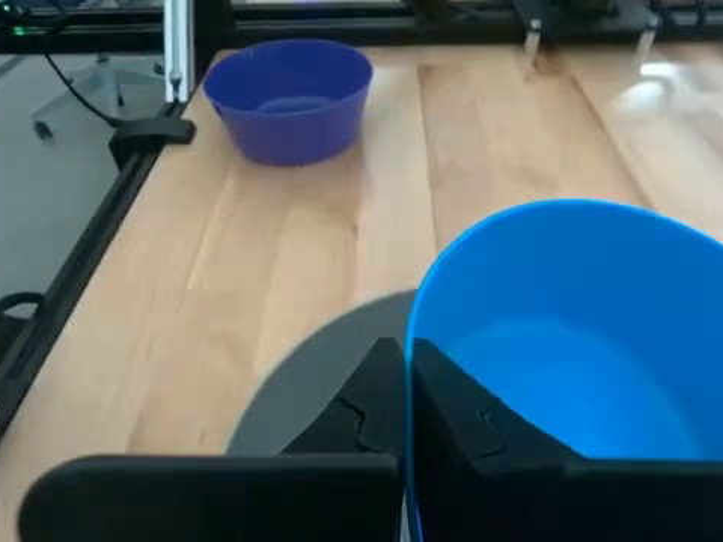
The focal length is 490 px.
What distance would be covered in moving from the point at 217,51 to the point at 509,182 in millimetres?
333

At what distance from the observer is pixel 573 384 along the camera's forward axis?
0.137 meters

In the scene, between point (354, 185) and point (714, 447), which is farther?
point (354, 185)

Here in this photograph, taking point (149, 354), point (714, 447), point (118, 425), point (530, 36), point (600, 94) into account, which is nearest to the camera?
point (714, 447)

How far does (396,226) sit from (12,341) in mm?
212

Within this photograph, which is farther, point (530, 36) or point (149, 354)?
point (530, 36)

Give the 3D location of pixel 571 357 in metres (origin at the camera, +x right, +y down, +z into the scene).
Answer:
(0.061, 0.025, 0.142)

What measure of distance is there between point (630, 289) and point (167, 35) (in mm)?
423

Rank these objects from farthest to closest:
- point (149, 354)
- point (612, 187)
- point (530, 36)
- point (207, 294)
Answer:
point (530, 36), point (612, 187), point (207, 294), point (149, 354)

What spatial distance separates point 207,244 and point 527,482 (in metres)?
0.274

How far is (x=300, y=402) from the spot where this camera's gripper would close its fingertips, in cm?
5.5

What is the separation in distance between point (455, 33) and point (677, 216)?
28.5 cm

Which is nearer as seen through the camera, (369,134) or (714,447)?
(714,447)

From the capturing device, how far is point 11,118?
2133 mm

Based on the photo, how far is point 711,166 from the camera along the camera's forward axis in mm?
332

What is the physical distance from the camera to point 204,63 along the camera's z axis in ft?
1.553

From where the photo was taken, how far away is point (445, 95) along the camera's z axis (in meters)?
0.414

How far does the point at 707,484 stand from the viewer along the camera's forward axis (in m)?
0.034

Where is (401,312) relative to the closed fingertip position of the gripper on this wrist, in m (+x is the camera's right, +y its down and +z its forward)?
(0.004, -0.004, 0.071)

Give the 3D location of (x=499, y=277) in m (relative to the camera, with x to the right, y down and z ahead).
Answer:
(0.038, 0.002, 0.135)

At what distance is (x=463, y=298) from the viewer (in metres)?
0.130

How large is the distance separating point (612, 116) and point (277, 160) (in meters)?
0.261

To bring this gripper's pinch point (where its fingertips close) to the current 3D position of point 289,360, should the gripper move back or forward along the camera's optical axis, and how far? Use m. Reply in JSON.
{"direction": "forward", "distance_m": 0.055}

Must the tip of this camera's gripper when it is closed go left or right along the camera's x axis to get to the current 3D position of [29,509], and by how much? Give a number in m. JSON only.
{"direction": "left", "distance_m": 0.034}

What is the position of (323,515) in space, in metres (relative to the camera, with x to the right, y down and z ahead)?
(-0.003, 0.018, 0.035)

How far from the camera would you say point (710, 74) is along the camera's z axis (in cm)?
42.7

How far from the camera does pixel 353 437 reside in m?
0.063
